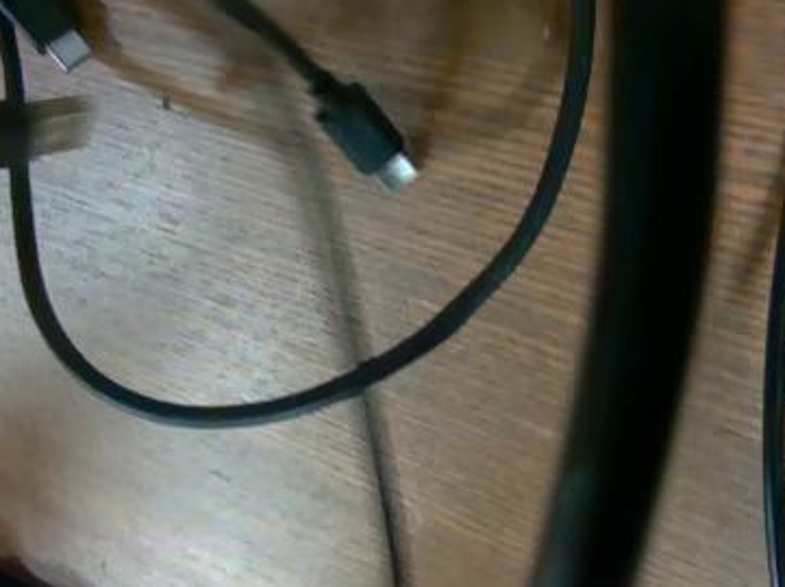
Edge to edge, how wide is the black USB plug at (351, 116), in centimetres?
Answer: 1.1 centimetres
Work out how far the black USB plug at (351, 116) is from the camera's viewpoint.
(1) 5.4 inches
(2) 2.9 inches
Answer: 1
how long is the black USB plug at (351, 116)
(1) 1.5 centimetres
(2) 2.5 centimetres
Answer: 2
